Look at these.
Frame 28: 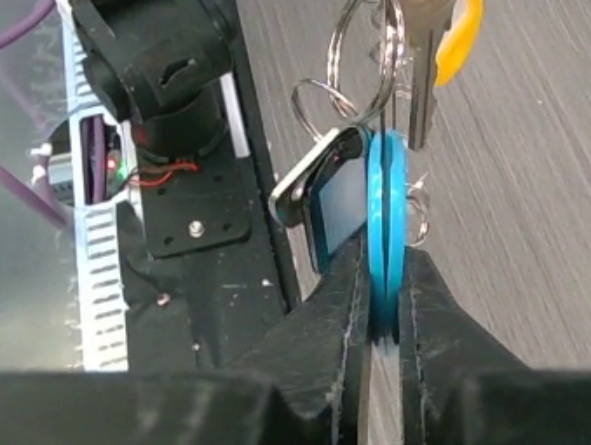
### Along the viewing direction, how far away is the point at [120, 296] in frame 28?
47.0cm

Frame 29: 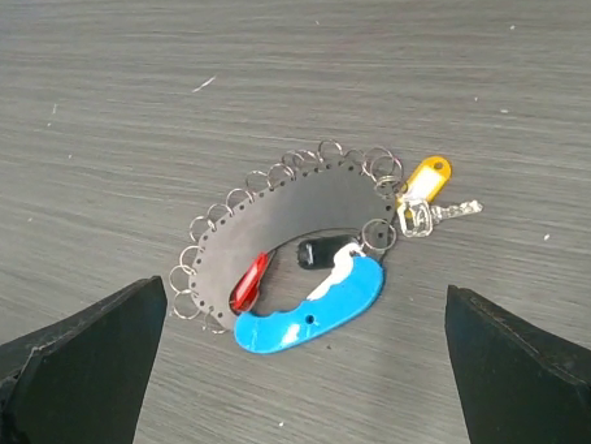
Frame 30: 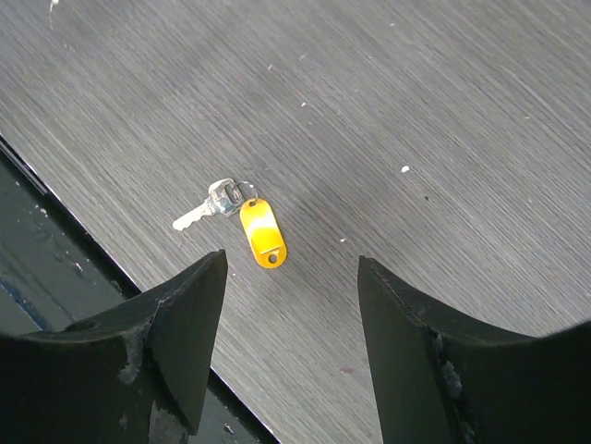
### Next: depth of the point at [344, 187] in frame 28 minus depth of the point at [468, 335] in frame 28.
4.2cm

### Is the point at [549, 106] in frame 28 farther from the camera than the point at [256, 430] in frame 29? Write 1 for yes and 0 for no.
1

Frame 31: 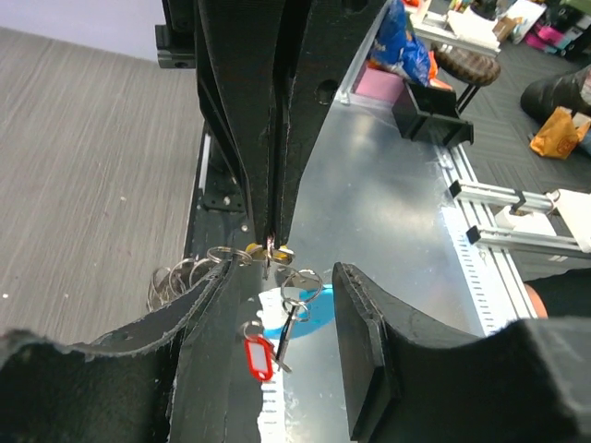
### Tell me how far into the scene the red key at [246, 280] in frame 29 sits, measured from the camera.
37.3cm

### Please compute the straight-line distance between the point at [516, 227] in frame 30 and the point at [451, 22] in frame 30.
13.9cm

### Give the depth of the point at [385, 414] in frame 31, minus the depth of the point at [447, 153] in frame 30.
-16.3cm

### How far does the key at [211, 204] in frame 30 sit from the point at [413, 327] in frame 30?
19.0cm

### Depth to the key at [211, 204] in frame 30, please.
24.7cm

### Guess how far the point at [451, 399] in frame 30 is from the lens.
6.2cm

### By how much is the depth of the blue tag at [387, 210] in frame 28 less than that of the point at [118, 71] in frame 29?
39.6cm

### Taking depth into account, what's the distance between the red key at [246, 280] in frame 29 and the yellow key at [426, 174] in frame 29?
14.9cm

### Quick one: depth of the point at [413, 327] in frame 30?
8.0cm

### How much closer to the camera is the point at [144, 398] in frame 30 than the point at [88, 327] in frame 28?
39.1cm

